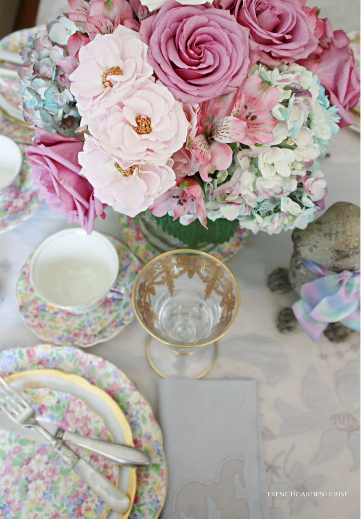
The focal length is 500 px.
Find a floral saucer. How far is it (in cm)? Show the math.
Pixel: (150, 252)
Edges: (122, 235), (240, 247)
Apparent size = √((240 − 122)² + (247 − 235)²) = 119 px
Actual size ≈ 12.7 cm
Distance from the camera = focal length × actual size / apparent size = 500 × 12.7 / 119 = 53.4 cm
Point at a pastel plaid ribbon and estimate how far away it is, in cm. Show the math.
Pixel: (328, 300)
Edges: (301, 326), (359, 271)
Apparent size = √((359 − 301)² + (326 − 271)²) = 80 px
Actual size ≈ 7.2 cm
Distance from the camera = focal length × actual size / apparent size = 500 × 7.2 / 80 = 45.0 cm
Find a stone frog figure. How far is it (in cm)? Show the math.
Pixel: (317, 266)
Edges: (312, 339), (338, 202)
Apparent size = √((338 − 312)² + (339 − 202)²) = 139 px
Actual size ≈ 12.4 cm
Distance from the camera = focal length × actual size / apparent size = 500 × 12.4 / 139 = 44.6 cm
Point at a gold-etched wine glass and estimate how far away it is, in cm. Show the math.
Pixel: (184, 309)
Edges: (178, 376), (189, 248)
Apparent size = √((189 − 178)² + (376 − 248)²) = 128 px
Actual size ≈ 11.8 cm
Distance from the camera = focal length × actual size / apparent size = 500 × 11.8 / 128 = 46.1 cm
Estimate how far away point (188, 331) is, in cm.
47.6
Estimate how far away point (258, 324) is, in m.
0.50
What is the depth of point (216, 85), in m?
0.32
